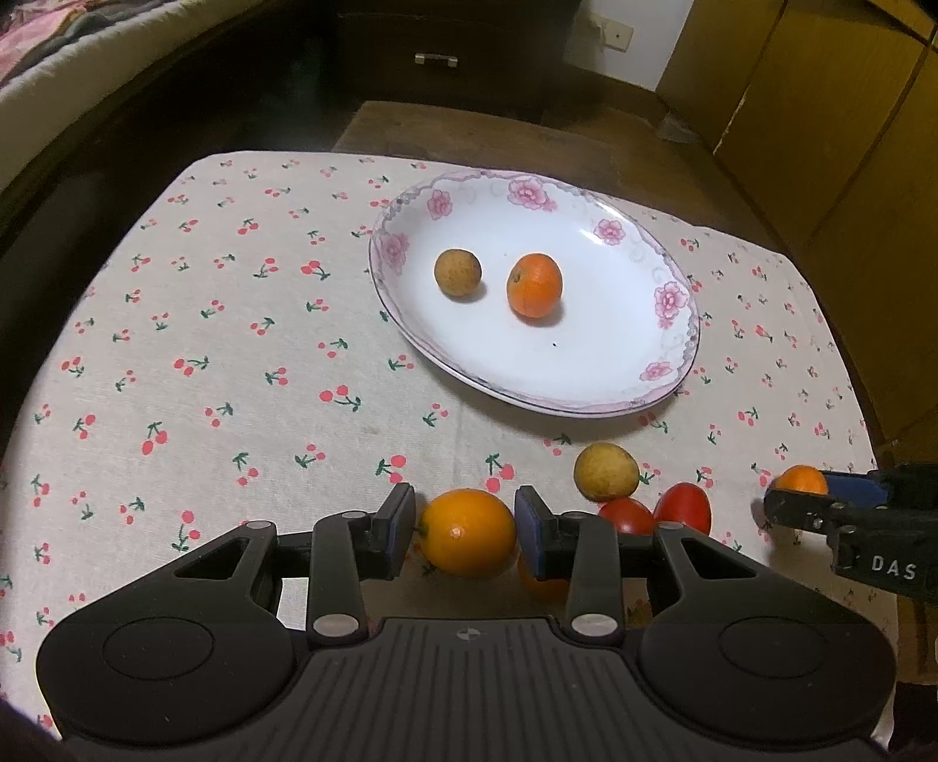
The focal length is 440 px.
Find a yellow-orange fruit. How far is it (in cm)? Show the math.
Position in the image: (468, 532)
Edge pixels: (467, 488), (467, 578)
Size in the image = 578 - 488 = 90 px
Physical size ≈ 3.1 cm
Depth = focal length * physical size / size in the image = 440 * 3.1 / 90 = 15.2 cm
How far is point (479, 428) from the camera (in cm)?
20.7
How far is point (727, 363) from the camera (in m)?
0.263
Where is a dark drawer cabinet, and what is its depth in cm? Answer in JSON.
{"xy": [437, 59], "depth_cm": 76.5}
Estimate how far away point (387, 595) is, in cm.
16.1
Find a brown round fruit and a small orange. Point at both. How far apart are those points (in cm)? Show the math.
Brown round fruit: at (458, 274), depth ≈ 22.5 cm
Small orange: at (534, 285), depth ≈ 21.9 cm
Difference in the image plane ≈ 4.0 cm
Depth difference = 22.5 - 21.9 = 0.6 cm
Straight-line distance = sqrt(difference in the image plane^2 + depth difference^2) = sqrt(4.0^2 + 0.6^2) = 4.0 cm
